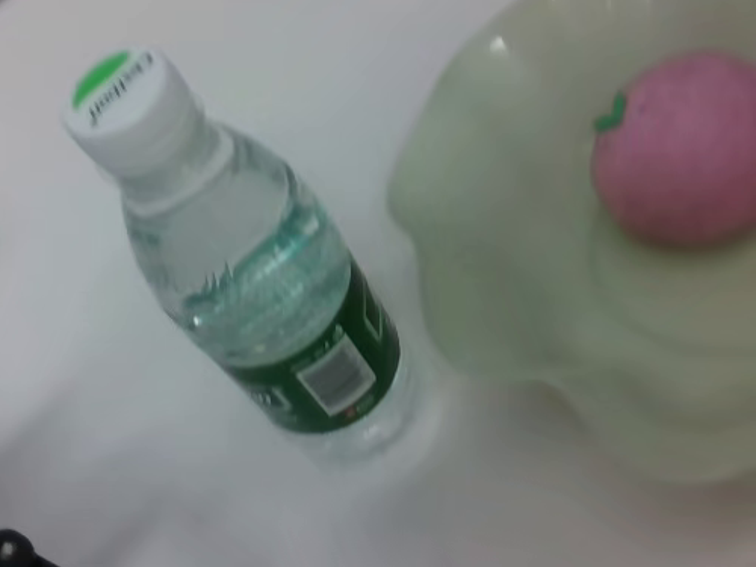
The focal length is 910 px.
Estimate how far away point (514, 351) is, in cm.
29.8
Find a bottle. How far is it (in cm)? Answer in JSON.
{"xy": [250, 289], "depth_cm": 26.5}
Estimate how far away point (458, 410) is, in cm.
34.0
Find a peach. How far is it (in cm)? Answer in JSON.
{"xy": [681, 145], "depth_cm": 30.2}
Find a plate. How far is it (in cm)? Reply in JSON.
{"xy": [499, 275], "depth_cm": 33.5}
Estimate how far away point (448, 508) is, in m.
0.322
